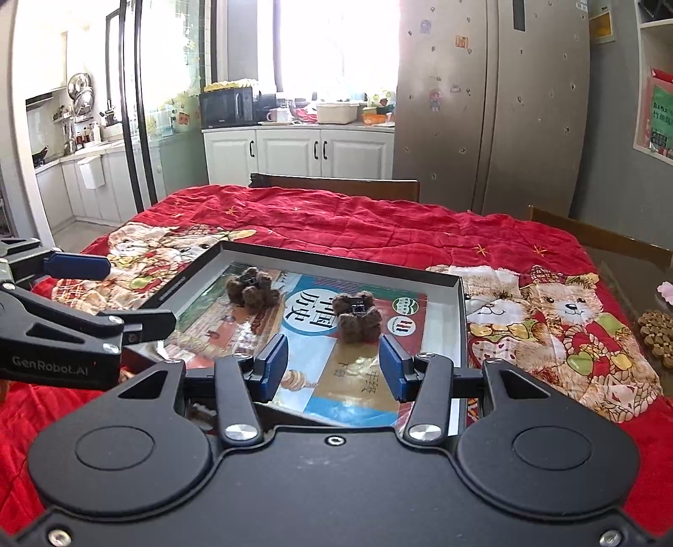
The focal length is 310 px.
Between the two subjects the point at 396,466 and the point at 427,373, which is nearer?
the point at 396,466

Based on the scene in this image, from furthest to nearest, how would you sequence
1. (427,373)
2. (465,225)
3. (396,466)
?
(465,225), (427,373), (396,466)

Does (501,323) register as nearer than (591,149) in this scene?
Yes

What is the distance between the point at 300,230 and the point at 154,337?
39.6 centimetres

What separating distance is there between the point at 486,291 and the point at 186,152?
7.586 feet

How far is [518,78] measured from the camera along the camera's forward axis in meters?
1.001

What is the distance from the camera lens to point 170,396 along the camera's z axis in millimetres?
63

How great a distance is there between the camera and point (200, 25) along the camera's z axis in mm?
1724

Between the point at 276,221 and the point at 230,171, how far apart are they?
1738mm

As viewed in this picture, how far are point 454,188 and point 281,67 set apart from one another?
5.427 ft

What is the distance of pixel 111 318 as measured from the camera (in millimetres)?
117

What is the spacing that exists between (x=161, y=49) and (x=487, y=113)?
6.871ft

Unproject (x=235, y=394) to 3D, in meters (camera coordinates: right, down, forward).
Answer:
(-0.024, 0.032, 0.070)

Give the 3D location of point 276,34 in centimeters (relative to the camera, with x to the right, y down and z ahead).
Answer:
(-44.7, -176.5, 190.7)

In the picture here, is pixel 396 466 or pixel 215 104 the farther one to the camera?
pixel 215 104

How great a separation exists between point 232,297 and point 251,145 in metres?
1.834

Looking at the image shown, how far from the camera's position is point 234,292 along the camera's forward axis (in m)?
0.340

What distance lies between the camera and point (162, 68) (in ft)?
5.327

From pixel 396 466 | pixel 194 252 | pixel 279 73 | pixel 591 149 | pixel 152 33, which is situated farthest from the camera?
pixel 279 73

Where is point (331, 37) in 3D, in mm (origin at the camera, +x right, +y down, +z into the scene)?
(-22, -1629, 1825)

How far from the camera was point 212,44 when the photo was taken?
1.881m

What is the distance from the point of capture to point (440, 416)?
0.201 feet

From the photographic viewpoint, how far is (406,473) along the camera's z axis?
4.5 centimetres
